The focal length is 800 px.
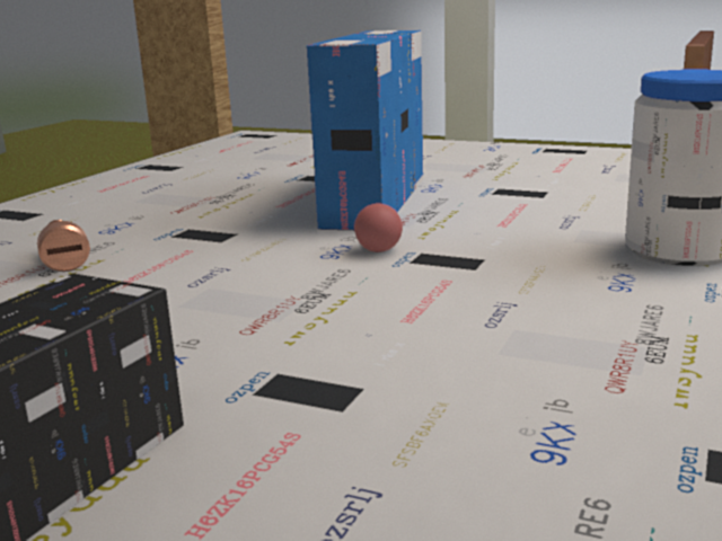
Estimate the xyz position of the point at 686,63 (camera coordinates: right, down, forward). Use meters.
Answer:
(0.774, -0.492, 1.883)

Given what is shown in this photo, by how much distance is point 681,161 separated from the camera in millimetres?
573

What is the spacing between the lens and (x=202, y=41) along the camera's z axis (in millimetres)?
1795

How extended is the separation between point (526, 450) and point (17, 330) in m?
0.231

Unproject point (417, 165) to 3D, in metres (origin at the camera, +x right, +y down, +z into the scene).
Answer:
(0.062, -0.114, 0.867)

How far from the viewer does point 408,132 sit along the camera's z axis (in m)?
0.811

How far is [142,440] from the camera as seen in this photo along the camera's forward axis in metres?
0.383

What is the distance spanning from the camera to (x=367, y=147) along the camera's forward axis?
2.280ft

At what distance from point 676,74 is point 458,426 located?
35.1 cm

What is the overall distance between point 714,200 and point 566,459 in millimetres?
302

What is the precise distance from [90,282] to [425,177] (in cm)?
56.8

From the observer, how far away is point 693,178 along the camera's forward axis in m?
0.574

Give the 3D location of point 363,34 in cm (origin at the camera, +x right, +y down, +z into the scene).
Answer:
(0.3, -23.6, 80.5)

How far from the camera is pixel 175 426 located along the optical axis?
40.4 cm

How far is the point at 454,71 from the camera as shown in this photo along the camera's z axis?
86.81 inches

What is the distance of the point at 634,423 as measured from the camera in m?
0.392

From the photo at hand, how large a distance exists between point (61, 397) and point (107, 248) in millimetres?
386
